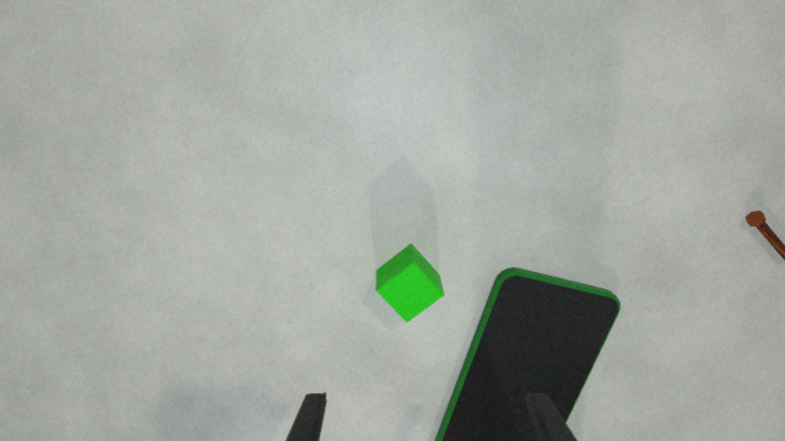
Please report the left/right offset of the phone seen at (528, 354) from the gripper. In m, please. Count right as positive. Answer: 0.066
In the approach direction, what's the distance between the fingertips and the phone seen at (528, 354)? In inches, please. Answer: 4.0
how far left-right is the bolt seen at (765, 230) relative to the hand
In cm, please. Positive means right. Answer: 18.7
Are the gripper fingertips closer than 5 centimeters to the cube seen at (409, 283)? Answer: no
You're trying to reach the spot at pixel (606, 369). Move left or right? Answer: right
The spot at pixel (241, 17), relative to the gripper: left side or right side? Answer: left
